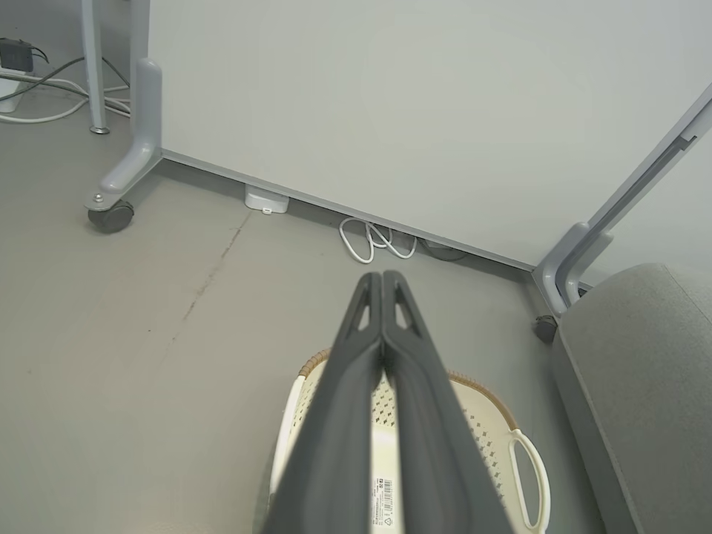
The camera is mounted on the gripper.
Quick check: how far is the spot at (646, 452) from the spot at (73, 502)? Answer: A string stretched from the spot at (646, 452) to the spot at (73, 502) would measure 689 mm.
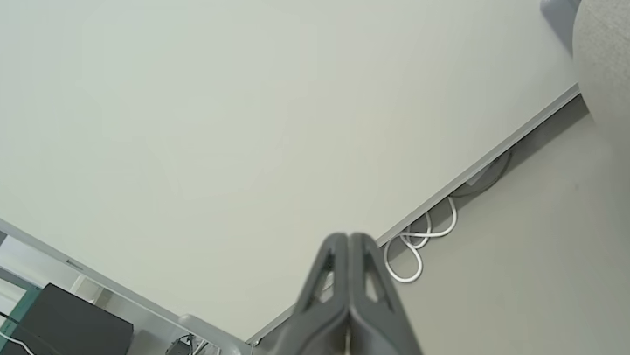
Quick check: how far is the spot at (33, 123) from the spot at (548, 277)? Answer: A string stretched from the spot at (33, 123) to the spot at (548, 277) would measure 857 mm.
